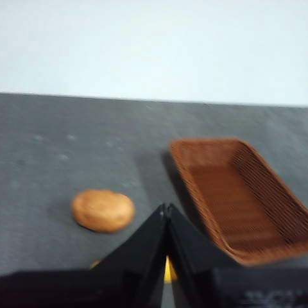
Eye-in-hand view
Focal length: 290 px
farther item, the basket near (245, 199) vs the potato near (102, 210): The basket.
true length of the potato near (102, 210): 93 millimetres.
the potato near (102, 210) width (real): 63 millimetres.
